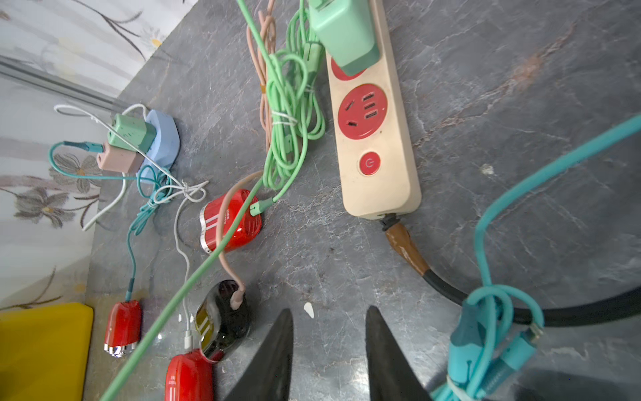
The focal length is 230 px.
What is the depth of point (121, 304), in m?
0.35
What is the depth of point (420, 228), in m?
0.15
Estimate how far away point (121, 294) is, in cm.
42.3
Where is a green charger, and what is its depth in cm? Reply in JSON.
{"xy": [341, 22], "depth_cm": 12.3}
